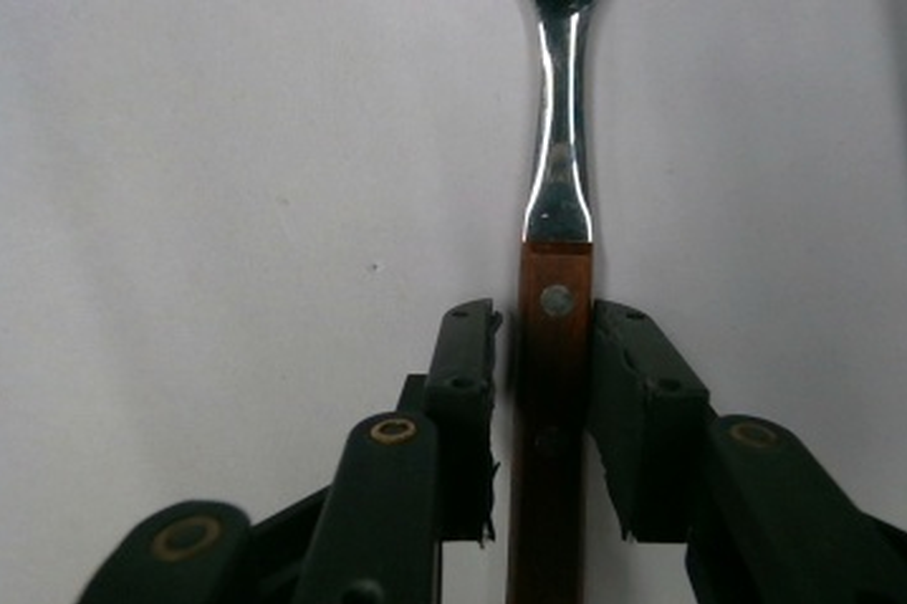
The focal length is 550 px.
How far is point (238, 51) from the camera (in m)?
0.100
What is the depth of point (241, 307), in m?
0.107
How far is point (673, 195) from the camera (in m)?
0.102
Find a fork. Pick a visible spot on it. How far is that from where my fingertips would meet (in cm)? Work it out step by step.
Where the fingertips would meet: at (530, 345), depth ~ 11.2 cm
Fork: at (554, 332), depth ~ 8.9 cm
Forward = object depth - fingertip depth = 8.9 - 11.2 = -2.3 cm
Right of the fingertips ~ 0.2 cm
Down from the fingertips ~ -0.4 cm
Distance = sqrt(forward**2 + right**2 + down**2) = sqrt((-2.3)**2 + 0.2**2 + (-0.4)**2) = 2.3 cm
